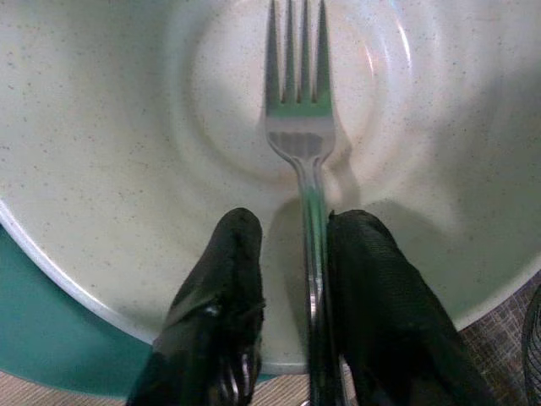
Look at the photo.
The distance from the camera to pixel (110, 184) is 11 cm.
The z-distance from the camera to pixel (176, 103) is 12 cm.
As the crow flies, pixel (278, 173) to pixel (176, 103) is 5 cm.
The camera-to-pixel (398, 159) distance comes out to 13 cm.
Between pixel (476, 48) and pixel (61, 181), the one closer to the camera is pixel (61, 181).
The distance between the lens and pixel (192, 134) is 12 cm.
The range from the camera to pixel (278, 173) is 12 cm.
